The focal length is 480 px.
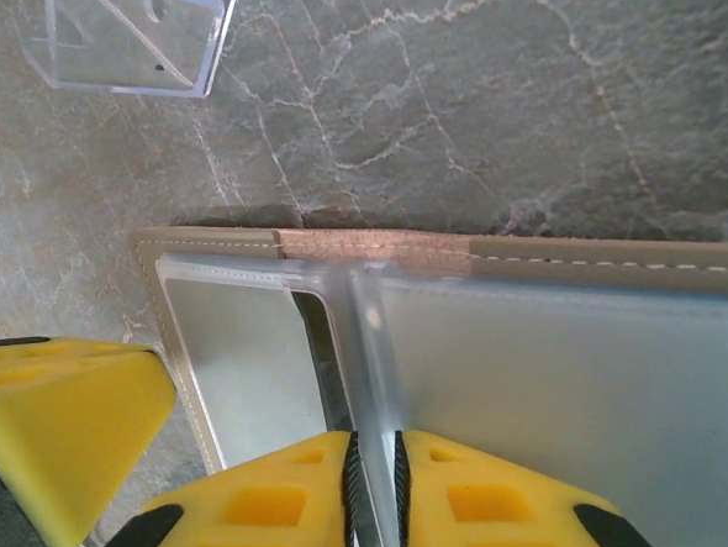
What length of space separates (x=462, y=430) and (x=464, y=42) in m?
0.06

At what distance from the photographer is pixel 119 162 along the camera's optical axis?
0.14 m

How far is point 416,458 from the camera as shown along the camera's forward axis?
77 millimetres

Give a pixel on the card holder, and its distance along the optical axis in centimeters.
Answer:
[592,252], 6.6 centimeters

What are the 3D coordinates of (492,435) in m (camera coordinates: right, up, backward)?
(0.022, -0.028, -0.083)

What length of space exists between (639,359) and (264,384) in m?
0.08

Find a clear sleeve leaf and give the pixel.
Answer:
(368, 348)

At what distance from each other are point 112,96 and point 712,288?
137 mm

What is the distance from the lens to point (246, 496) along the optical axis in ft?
0.23

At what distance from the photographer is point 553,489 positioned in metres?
0.07

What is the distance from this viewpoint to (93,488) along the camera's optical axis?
0.10 meters

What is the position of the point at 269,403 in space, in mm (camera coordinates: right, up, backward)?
(-23, -32, -118)

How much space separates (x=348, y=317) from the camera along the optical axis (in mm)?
90

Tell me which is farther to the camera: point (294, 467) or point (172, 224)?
point (172, 224)

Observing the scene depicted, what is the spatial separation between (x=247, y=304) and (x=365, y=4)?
0.06 meters

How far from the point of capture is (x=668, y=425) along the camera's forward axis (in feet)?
0.22

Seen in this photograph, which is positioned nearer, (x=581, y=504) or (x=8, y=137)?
(x=581, y=504)

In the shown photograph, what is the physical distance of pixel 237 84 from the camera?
98 millimetres

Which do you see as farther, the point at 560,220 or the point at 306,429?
the point at 306,429
